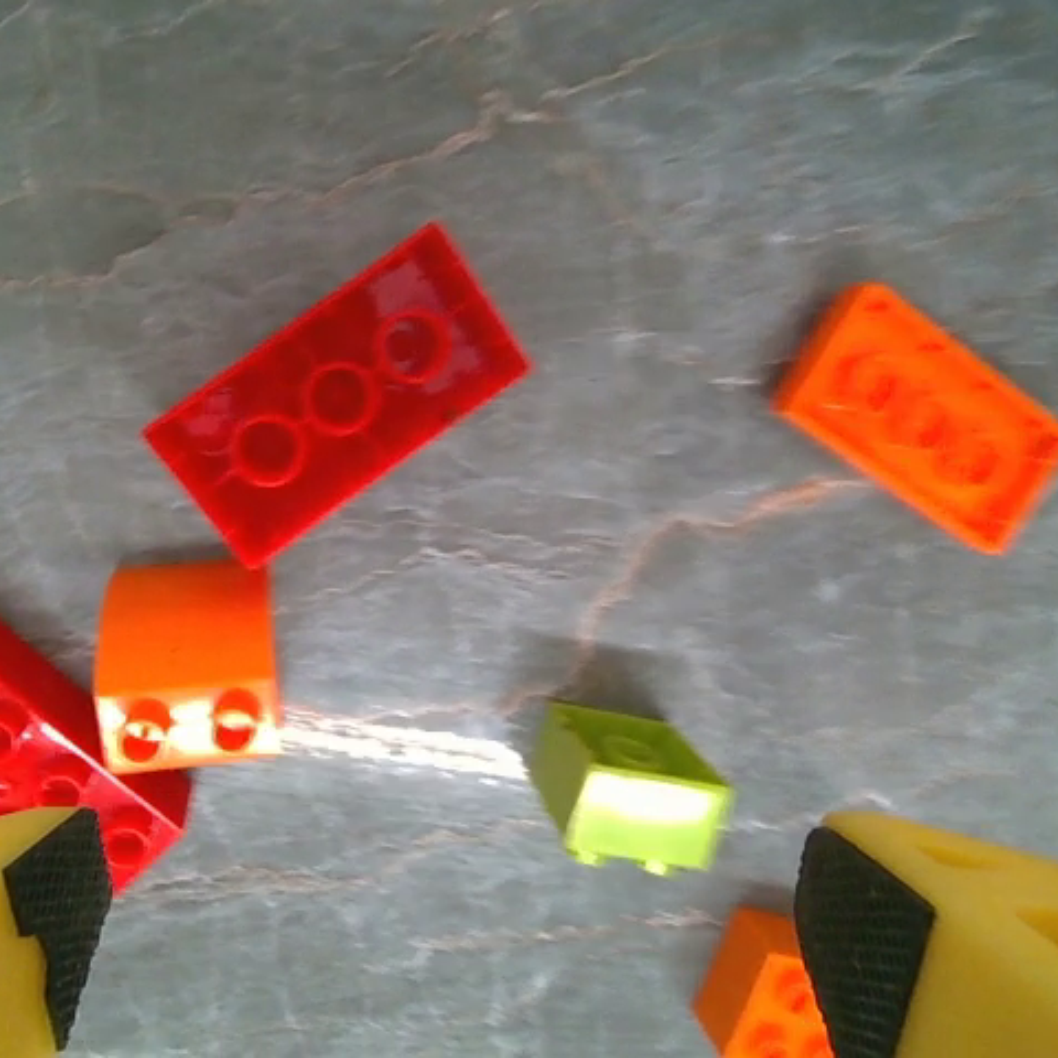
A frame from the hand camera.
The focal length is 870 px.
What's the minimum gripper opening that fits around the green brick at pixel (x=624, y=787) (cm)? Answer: I'd put it at 4.2 cm.
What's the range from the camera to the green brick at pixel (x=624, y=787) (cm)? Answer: Around 17.1 cm.
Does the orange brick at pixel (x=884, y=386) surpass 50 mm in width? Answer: no
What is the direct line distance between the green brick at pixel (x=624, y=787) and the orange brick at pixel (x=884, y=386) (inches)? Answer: That's roughly 4.0 in.
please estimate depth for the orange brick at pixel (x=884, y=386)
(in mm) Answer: The camera is 187 mm from the orange brick at pixel (x=884, y=386).
